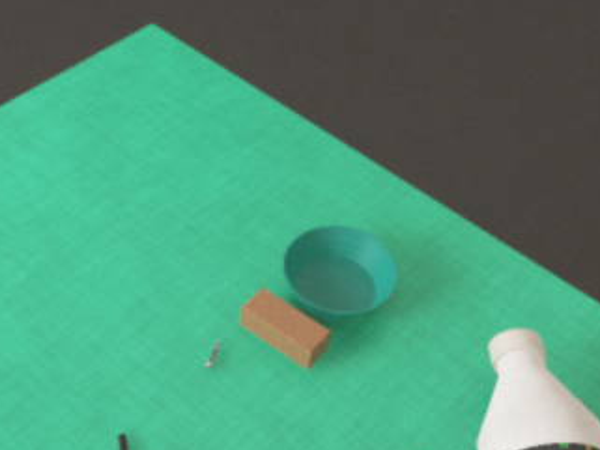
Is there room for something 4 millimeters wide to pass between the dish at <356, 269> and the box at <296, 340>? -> Yes
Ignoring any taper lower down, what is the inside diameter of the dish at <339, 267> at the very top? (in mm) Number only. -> 71
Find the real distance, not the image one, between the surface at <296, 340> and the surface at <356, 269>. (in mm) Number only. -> 85
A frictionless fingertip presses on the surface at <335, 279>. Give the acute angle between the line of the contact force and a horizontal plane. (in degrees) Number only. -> 90
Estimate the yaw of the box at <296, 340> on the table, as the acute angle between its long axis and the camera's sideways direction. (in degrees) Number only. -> 36
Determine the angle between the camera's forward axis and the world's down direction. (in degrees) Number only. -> 43
